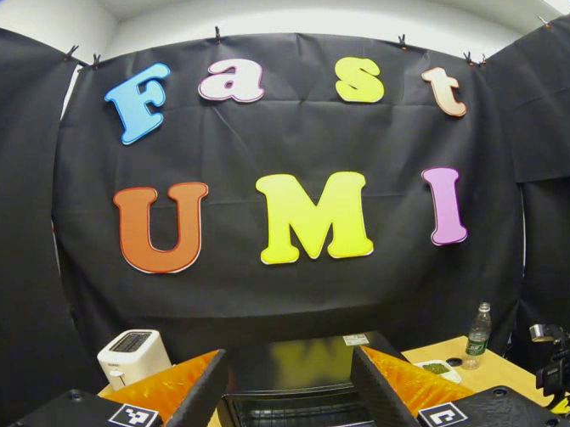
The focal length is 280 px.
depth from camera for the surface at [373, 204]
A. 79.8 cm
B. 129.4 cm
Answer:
A.
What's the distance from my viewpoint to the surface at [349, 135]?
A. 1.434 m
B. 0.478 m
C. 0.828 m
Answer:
C.
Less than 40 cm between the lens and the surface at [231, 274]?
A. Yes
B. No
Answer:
B.
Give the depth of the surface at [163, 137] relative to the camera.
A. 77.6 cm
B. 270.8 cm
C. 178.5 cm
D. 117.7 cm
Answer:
A.
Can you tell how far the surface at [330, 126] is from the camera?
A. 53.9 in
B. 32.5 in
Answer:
B.
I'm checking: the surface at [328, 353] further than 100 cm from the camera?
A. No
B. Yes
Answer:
A.
